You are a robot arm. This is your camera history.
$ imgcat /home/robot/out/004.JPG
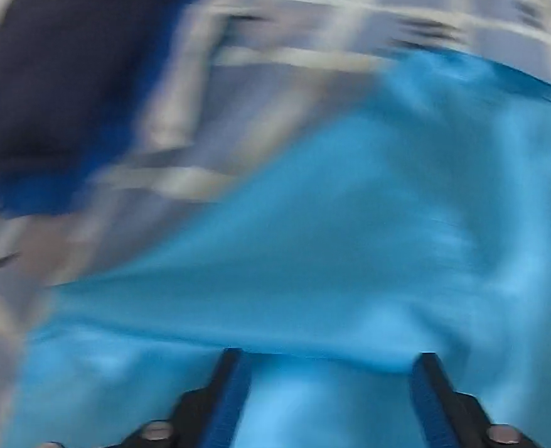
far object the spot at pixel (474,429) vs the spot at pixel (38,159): spot at pixel (38,159)
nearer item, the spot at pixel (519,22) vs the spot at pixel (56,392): spot at pixel (56,392)
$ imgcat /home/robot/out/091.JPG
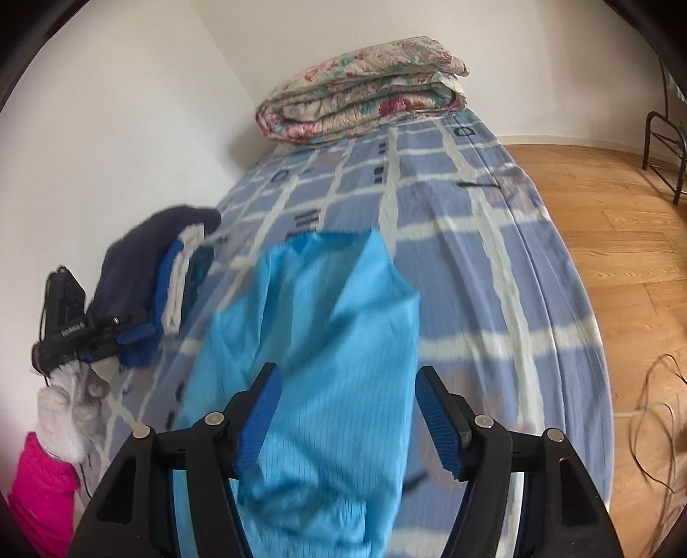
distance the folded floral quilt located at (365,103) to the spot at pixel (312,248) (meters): 0.657
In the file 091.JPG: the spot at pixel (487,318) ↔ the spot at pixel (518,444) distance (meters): 0.216
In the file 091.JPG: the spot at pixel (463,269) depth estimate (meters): 0.304
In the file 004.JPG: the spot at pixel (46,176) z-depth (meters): 0.326
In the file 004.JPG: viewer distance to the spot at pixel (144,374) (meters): 0.236
